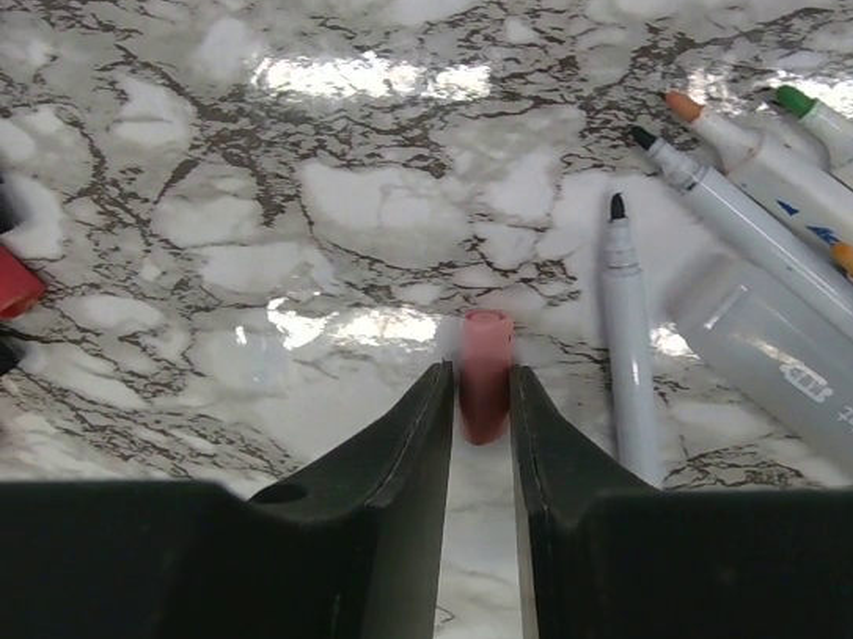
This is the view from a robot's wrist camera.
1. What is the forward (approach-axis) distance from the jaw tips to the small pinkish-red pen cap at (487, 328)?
0.6 centimetres
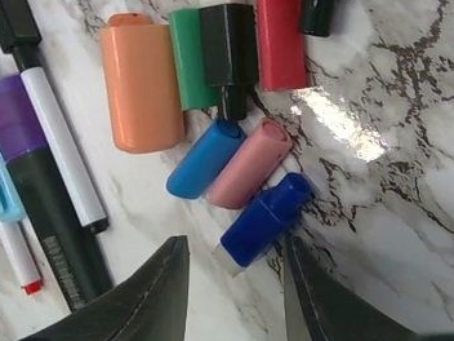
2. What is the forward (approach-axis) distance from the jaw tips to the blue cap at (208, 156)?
2.8 centimetres
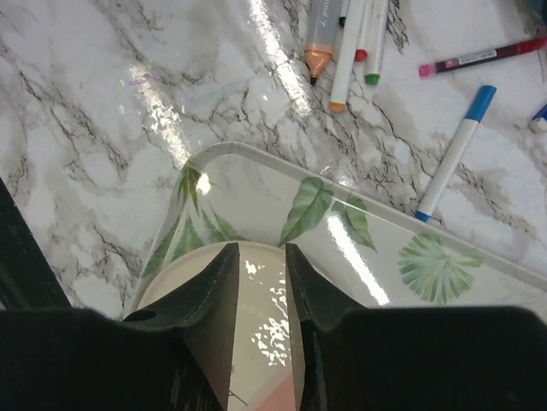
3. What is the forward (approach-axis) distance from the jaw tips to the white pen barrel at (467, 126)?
14.8 centimetres
